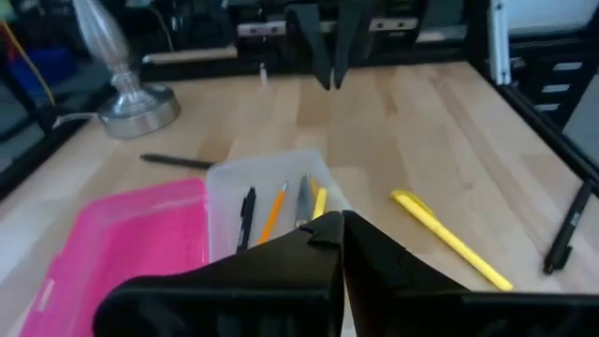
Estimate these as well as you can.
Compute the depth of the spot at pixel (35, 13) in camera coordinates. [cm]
181.9 cm
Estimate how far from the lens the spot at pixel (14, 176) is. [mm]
417 mm
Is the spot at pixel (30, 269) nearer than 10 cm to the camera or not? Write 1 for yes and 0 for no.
0
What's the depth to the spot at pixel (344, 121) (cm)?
46.9 cm
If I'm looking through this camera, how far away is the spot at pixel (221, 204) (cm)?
33.4 cm
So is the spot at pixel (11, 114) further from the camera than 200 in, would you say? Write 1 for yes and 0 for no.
0
